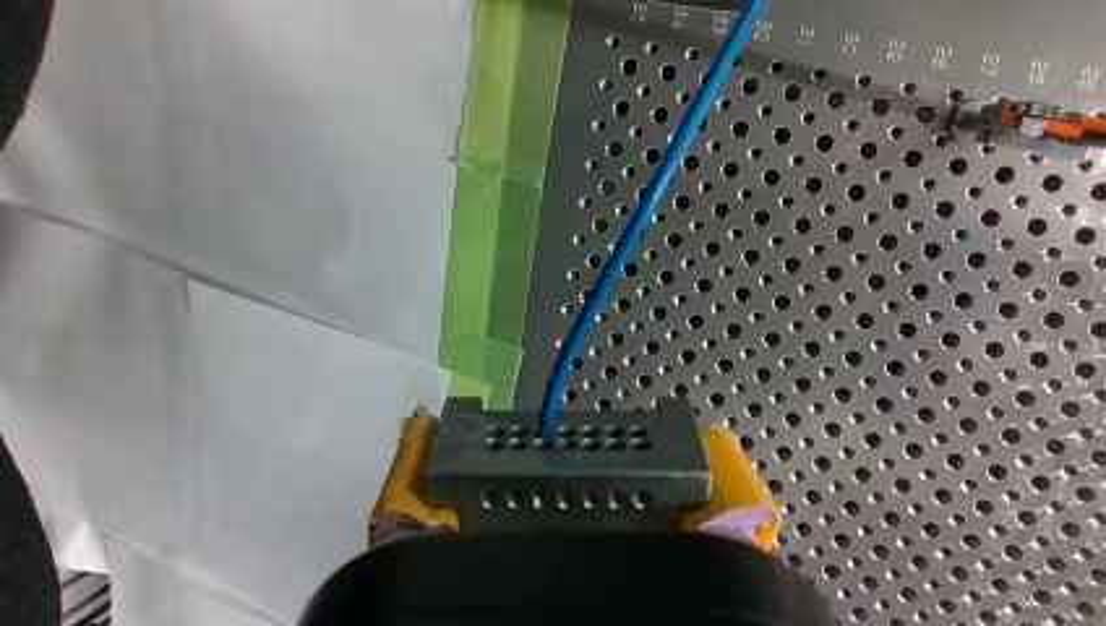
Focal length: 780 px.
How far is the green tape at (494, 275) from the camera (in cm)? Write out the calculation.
Physical size ≈ 4.6 cm
Opposite edges: (457, 193), (538, 204)
Size in pixels = √((538 − 457)² + (204 − 193)²) = 82 px
Distance from the camera = focal length × physical size / size in pixels = 780 × 4.6 / 82 = 43.8 cm
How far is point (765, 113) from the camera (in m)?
0.38
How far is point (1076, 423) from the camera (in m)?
0.38
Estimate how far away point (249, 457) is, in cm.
54.6
